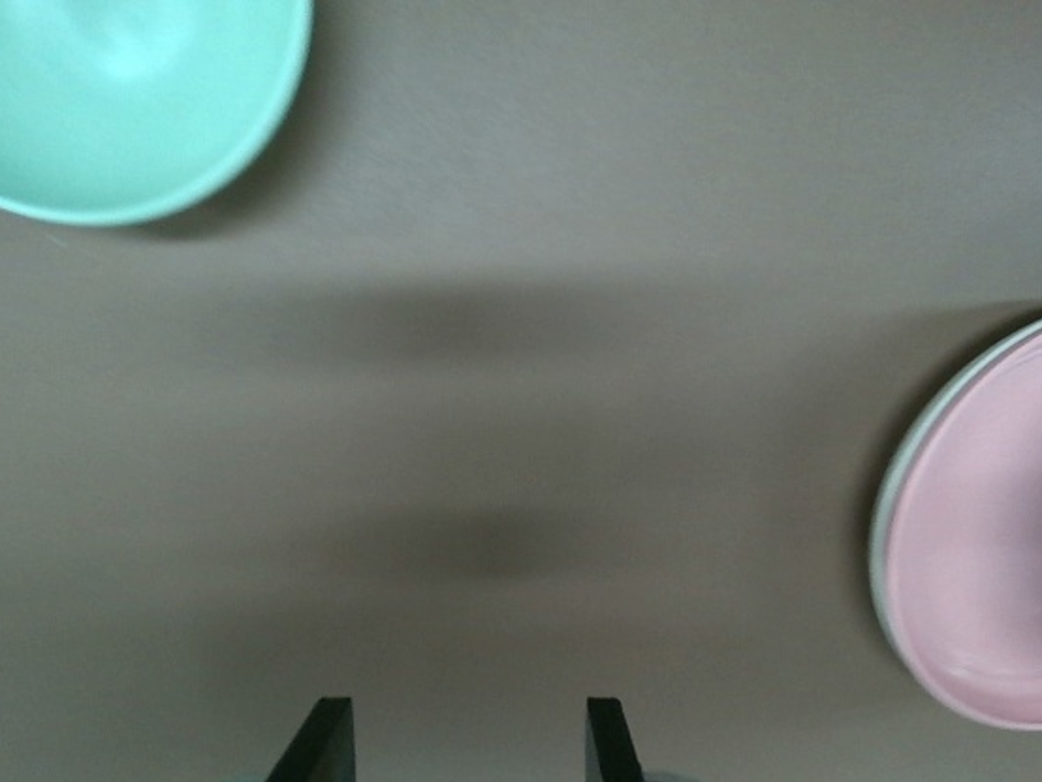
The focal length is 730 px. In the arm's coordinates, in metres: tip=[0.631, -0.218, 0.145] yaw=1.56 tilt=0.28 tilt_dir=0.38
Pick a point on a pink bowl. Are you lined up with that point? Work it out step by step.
Pink bowl: pixel (990, 531)
Where the gripper would land: (449, 486)
Gap right in the picture ≈ 0.240 m
Gap up in the picture ≈ -0.029 m
Picture right, in the arm's axes = (cos(yaw), sin(yaw)) = (cos(1.56), sin(1.56)) = (0.011, 1.000)
Picture up, in the arm's axes = (-sin(yaw), cos(yaw)) = (-1.000, 0.011)
Move = gap right × picture right + gap up × picture up = 0.240 × (0.011, 1.000) + (-0.029) × (-1.000, 0.011) = (0.032, 0.240) m
Goal = tip + move = (0.631, -0.218) + (0.032, 0.240) = (0.663, 0.022) m
Length of the move = √(0.032² + 0.240²) = 0.242 m
Lined up (within 0.02 m)? 0.242 ≥ 0.02, so no
